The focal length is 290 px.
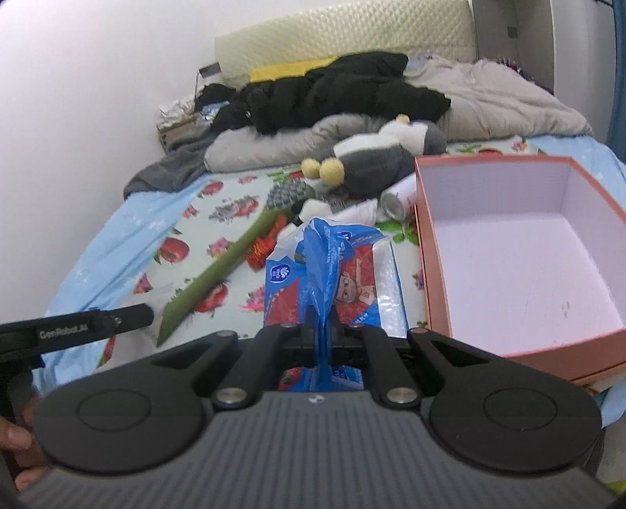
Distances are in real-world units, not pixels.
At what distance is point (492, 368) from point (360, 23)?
2105 millimetres

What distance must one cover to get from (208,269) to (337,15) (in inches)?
74.73

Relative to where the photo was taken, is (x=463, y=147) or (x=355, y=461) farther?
(x=463, y=147)

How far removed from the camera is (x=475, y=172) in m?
0.42

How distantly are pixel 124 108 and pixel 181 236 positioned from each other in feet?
4.73

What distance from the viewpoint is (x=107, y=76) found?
46.22 inches

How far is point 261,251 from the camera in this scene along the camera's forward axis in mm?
493

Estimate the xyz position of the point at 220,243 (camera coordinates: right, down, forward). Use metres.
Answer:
(-0.202, 0.004, 0.573)

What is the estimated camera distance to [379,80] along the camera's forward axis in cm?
67.7

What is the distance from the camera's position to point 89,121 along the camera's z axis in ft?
3.70

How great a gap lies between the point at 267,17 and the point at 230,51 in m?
0.37

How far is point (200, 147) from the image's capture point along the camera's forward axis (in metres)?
1.01

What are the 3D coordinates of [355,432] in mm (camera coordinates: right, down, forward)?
(7, 35, 45)

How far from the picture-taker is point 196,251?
1.864 ft

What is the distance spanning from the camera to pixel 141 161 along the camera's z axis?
156.5 centimetres

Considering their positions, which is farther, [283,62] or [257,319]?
[283,62]

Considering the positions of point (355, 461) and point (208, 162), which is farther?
point (208, 162)

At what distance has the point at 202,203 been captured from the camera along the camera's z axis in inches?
27.60

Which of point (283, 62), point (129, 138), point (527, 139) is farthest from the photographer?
point (283, 62)

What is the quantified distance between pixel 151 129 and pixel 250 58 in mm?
849

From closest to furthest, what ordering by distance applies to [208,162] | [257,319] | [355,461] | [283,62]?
[355,461]
[257,319]
[208,162]
[283,62]

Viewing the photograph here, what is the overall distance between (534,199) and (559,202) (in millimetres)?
65

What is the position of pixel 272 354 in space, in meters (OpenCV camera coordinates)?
(-0.013, 0.032, 0.077)
